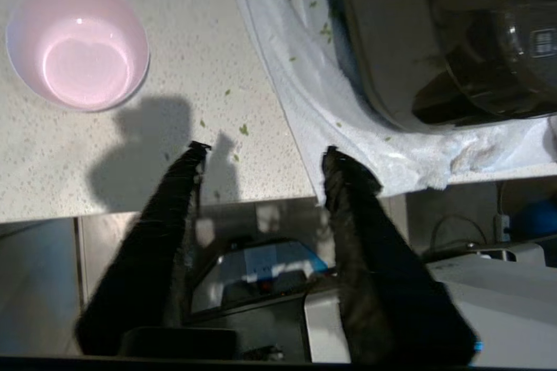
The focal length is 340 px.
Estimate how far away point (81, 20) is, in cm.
35.7
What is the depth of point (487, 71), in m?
0.24
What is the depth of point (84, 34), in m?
0.36
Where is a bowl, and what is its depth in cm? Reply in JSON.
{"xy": [77, 46], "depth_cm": 35.9}
